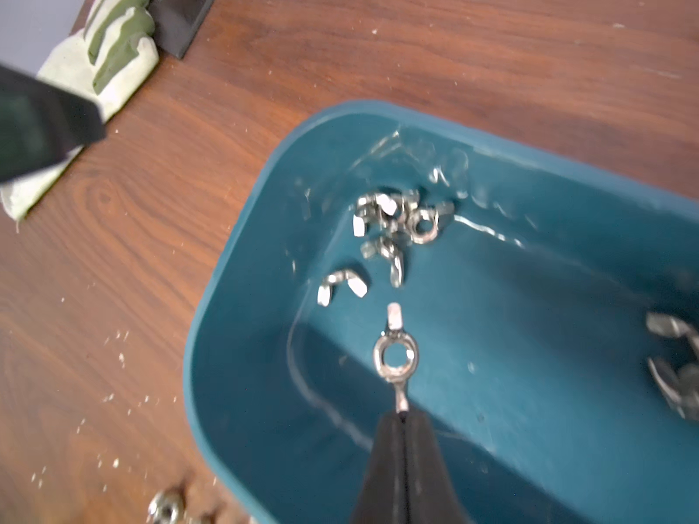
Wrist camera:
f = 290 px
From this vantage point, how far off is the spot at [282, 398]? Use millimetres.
The depth of the spot at [282, 398] is 180 millimetres.
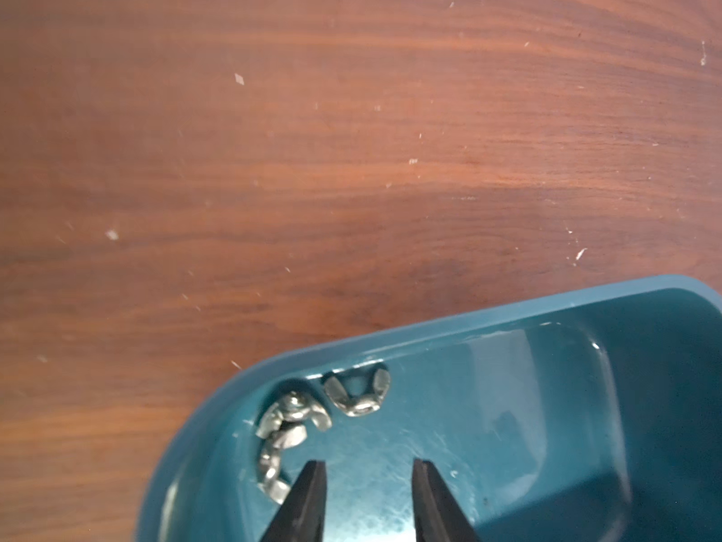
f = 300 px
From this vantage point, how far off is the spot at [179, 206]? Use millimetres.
The depth of the spot at [179, 206] is 147 millimetres.
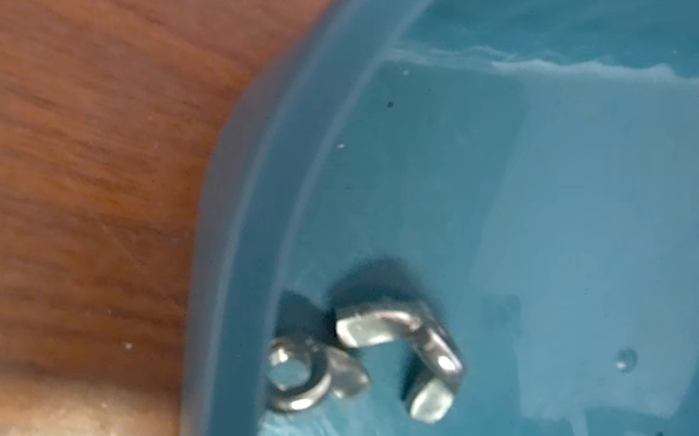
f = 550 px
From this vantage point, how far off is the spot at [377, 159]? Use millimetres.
The depth of the spot at [377, 159] is 124 millimetres.
